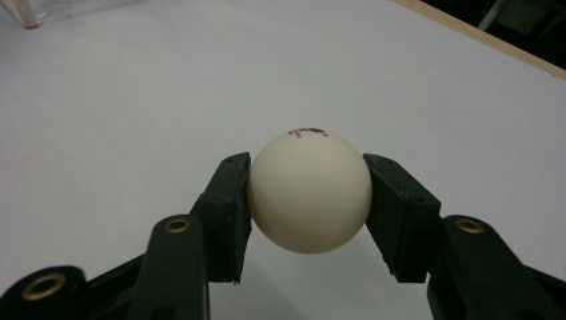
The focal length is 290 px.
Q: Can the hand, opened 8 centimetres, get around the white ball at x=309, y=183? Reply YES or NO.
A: YES.
